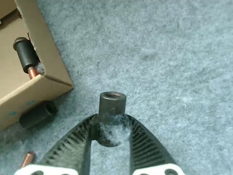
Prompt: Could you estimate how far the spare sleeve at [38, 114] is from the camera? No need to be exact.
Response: About 17 centimeters from the camera.

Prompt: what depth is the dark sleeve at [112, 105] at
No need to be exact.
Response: 11 centimeters from the camera.

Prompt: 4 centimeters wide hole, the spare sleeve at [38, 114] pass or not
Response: yep

